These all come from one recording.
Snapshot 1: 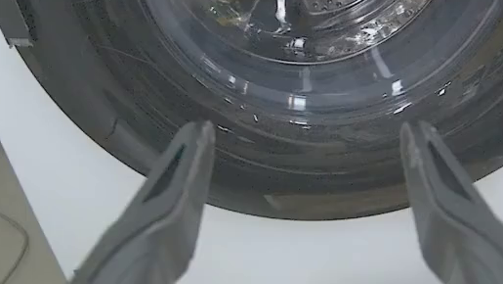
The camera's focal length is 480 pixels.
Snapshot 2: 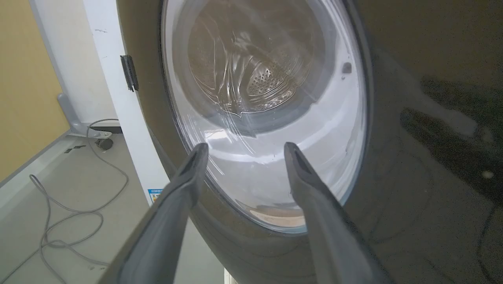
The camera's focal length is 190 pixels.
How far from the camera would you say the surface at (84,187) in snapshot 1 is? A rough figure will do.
51 cm
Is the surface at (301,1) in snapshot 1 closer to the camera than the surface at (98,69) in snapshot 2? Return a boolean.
true
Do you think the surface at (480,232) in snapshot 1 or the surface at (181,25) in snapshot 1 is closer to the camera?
the surface at (480,232) in snapshot 1
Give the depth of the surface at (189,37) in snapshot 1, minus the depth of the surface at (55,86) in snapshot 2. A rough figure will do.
-39 cm
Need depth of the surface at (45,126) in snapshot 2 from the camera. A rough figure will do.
78 cm
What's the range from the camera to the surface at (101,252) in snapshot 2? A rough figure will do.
53 cm
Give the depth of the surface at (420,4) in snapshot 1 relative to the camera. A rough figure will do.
43 cm
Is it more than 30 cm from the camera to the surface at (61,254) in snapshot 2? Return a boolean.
true
